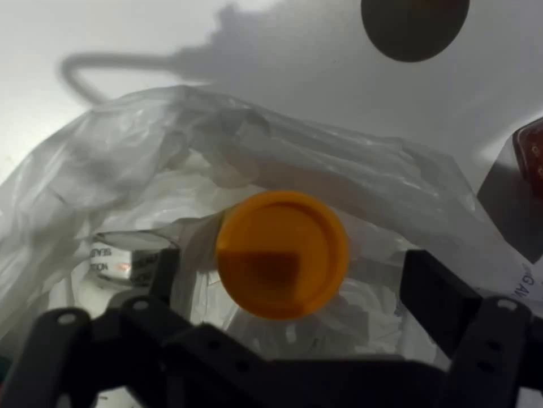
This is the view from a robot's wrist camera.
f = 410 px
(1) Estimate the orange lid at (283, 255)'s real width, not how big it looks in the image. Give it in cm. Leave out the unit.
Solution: 5.1
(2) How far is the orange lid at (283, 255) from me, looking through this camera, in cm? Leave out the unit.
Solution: 16.0
